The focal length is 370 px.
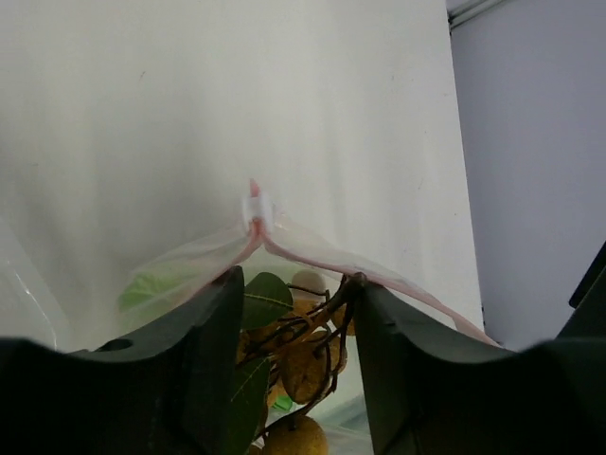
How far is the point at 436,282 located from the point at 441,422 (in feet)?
2.050

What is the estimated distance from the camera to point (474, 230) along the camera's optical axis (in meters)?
0.831

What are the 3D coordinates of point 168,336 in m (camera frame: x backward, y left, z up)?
(-0.079, 0.029, -0.023)

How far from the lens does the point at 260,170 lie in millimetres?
431

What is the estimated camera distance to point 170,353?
0.218 ft

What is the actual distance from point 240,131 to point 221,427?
35.9 cm

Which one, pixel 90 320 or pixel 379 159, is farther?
pixel 379 159

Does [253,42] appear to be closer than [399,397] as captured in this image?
No

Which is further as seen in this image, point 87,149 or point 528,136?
point 528,136

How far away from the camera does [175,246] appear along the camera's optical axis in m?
0.359

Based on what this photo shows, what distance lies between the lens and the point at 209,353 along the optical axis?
0.299 ft

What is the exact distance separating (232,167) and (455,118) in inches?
21.32

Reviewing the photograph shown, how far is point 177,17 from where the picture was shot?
382mm

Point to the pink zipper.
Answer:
(324,264)

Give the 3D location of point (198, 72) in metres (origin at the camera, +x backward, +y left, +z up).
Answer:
(-0.391, 0.113, 0.169)

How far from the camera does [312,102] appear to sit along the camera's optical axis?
19.45 inches

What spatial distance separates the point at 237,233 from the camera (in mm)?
399

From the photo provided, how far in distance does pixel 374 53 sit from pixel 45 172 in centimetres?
49.9
